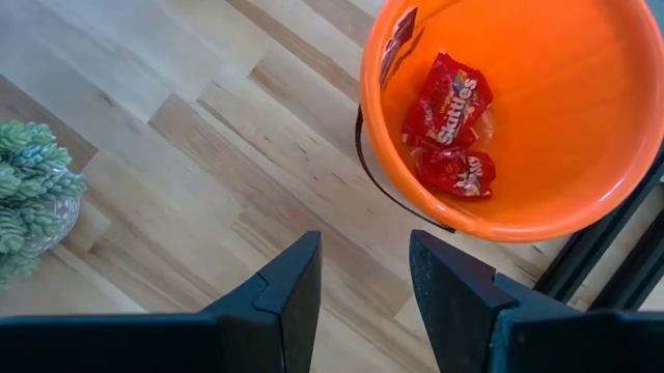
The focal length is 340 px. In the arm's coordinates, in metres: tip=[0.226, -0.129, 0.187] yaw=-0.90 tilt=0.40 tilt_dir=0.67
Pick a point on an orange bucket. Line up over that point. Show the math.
Orange bucket: pixel (538, 113)
Where the gripper would land: (351, 215)
Gap right in the image ≈ 0.144 m
Gap up in the image ≈ 0.081 m
Image right, in the arm's axes = (cos(yaw), sin(yaw)) = (cos(-0.90), sin(-0.90)) = (0.622, -0.783)
Image up, in the arm's axes = (-sin(yaw), cos(yaw)) = (0.783, 0.622)
Move = gap right * image right + gap up * image up = 0.144 * (0.622, -0.783) + 0.081 * (0.783, 0.622) = (0.153, -0.062) m
Target = tip + move = (0.226, -0.129) + (0.153, -0.062) = (0.379, -0.191) m
Length of the move = sqrt(0.153^2 + (-0.062)^2) = 0.165 m
Lined up to begin with (within 0.02 m)? 0.165 >= 0.02, so no
